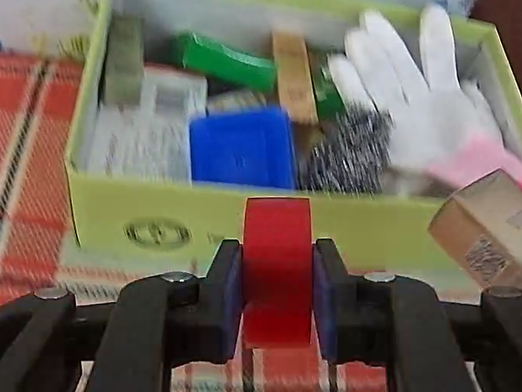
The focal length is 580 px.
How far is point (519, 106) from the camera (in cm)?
36.0
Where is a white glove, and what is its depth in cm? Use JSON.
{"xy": [411, 85], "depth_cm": 36.9}
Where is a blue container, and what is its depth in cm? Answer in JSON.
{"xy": [241, 147], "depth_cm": 29.7}
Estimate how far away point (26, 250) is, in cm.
30.3
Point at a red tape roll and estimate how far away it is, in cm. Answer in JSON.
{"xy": [277, 255], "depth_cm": 13.0}
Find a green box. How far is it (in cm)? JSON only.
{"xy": [210, 220], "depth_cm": 28.7}
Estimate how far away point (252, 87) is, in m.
0.366
